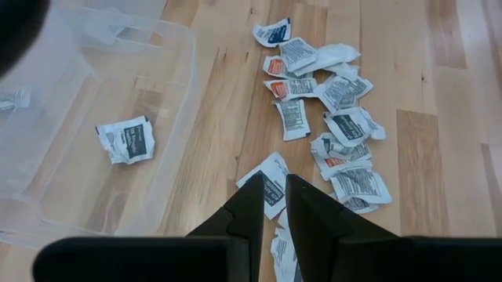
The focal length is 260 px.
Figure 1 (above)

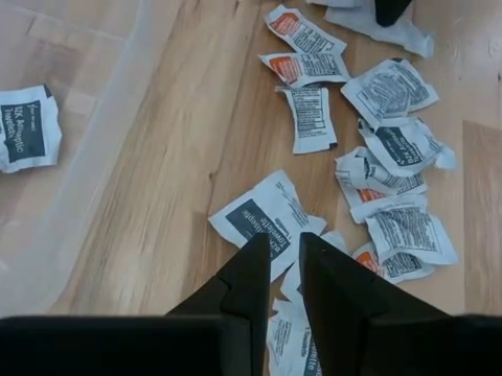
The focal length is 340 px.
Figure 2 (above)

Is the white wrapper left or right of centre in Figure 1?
right
